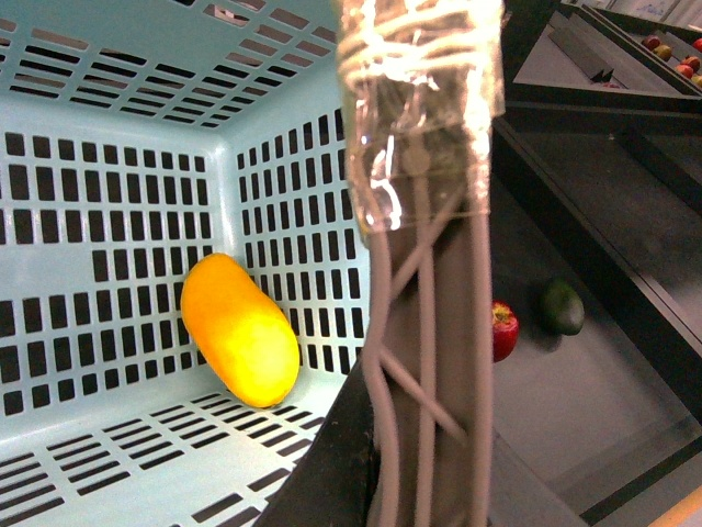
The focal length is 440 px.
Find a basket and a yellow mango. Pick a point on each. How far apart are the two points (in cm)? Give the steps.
Basket: pixel (111, 220), depth ≈ 28.7 cm
Yellow mango: pixel (239, 331), depth ≈ 28.4 cm
Difference in the image plane ≈ 11.3 cm
Depth difference = 28.7 - 28.4 = 0.3 cm
Distance = sqrt(difference in the image plane^2 + depth difference^2) = sqrt(11.3^2 + 0.3^2) = 11.3 cm
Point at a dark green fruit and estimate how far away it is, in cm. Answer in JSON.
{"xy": [562, 309], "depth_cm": 68.3}
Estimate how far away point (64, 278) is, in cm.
26.9
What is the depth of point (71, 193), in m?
0.27
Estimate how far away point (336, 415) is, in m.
0.07
